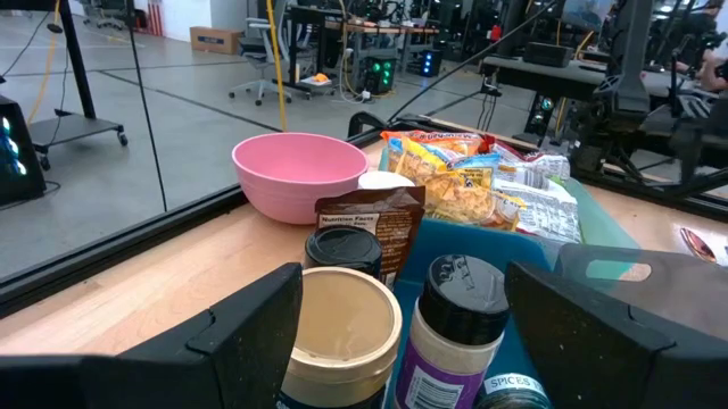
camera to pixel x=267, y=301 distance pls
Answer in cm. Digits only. 7.9
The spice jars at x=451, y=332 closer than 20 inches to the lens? yes
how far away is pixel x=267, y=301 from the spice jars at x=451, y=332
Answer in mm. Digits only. 118
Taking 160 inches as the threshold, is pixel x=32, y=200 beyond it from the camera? no
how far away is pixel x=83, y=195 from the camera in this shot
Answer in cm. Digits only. 204.1
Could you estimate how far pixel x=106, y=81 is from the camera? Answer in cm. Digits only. 407.2
